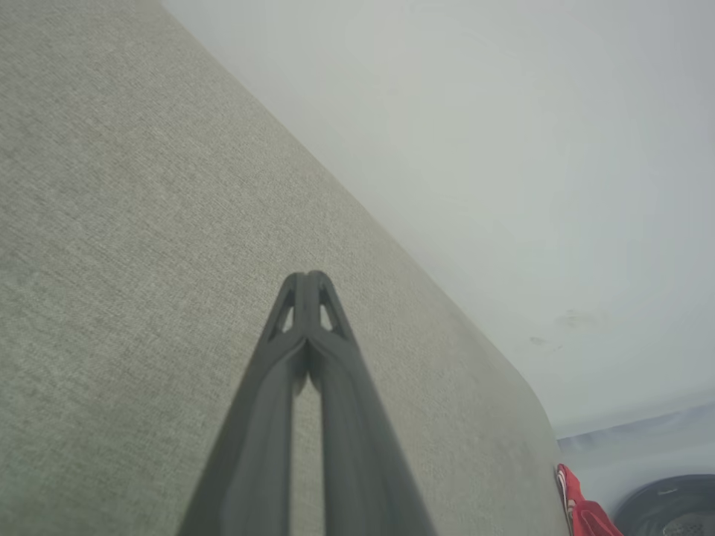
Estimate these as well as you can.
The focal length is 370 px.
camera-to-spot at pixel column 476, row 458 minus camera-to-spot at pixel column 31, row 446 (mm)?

approximately 232 millimeters

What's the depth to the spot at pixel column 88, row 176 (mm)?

approximately 167 millimeters

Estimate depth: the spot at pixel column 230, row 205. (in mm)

approximately 241 millimeters

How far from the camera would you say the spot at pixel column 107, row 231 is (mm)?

approximately 163 millimeters

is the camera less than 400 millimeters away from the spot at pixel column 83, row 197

yes

